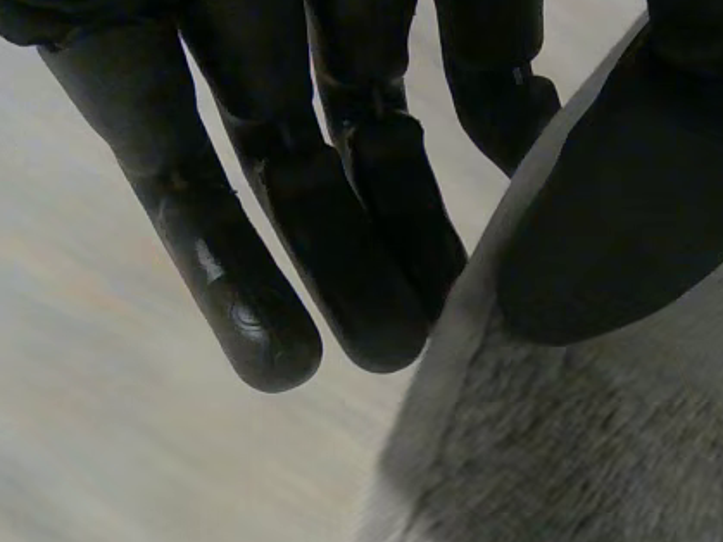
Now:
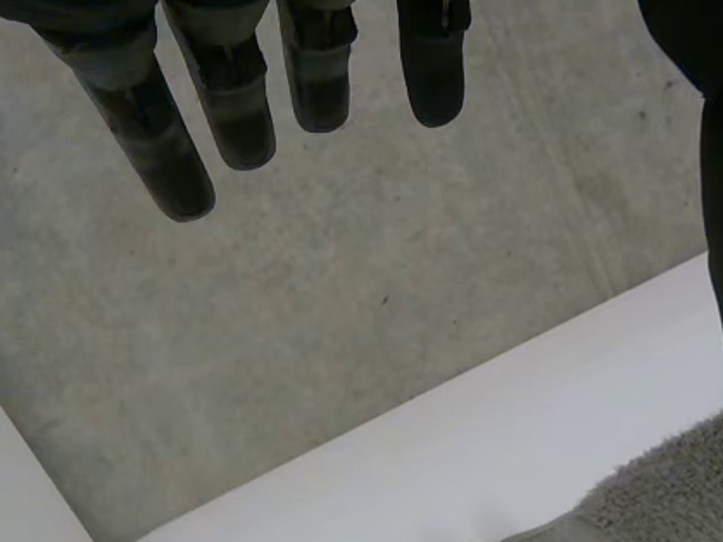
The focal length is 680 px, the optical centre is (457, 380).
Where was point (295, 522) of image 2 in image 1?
out of view
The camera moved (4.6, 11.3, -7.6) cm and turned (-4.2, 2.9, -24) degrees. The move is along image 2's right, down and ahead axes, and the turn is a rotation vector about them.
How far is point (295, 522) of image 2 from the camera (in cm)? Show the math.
Match in image 1: out of view, so can't triangulate
Depth ≈ 50.1 cm
